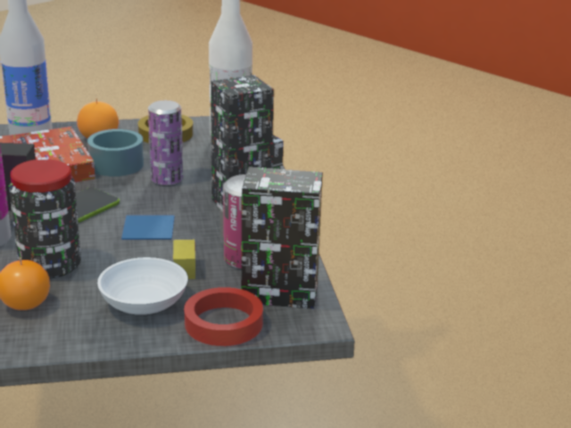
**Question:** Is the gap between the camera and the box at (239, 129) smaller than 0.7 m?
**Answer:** no

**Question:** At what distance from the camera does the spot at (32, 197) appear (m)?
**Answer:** 1.28

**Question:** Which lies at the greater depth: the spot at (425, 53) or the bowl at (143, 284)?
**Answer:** spot at (425, 53)

